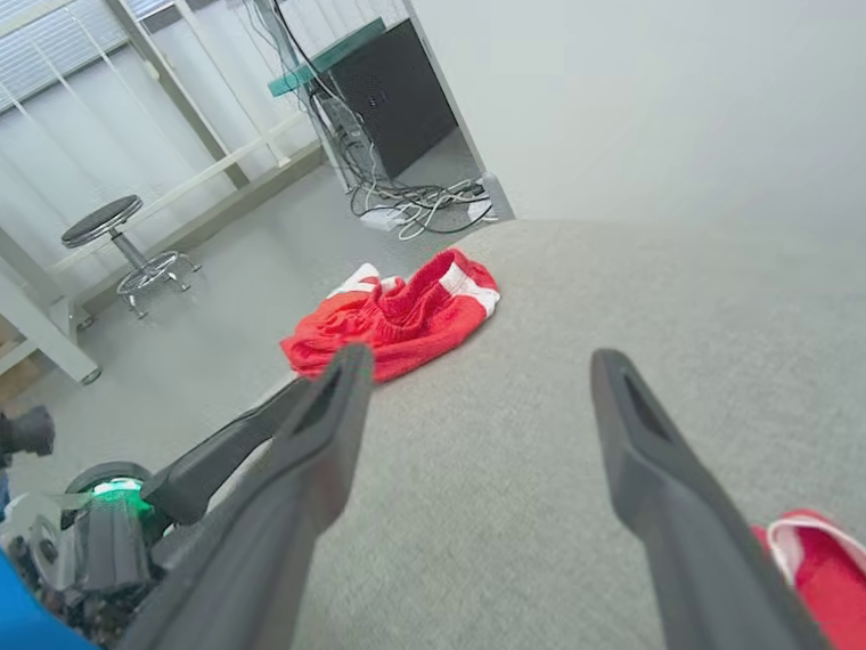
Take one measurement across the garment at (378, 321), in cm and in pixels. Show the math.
Physical size ≈ 18.0 cm
Edge pixels: (293, 366), (483, 267)
Apparent size = √((483 − 293)² + (366 − 267)²) = 214 px
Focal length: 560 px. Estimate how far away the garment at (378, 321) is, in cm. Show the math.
Distance from the camera = focal length × physical size / apparent size = 560 × 18.0 / 214 = 47.1 cm
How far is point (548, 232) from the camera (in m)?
0.58
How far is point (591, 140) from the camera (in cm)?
86.3
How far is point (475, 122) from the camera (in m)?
1.05
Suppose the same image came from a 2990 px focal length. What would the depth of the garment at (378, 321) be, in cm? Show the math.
Distance from the camera = focal length × physical size / apparent size = 2990 × 18.0 / 214 = 251.5 cm
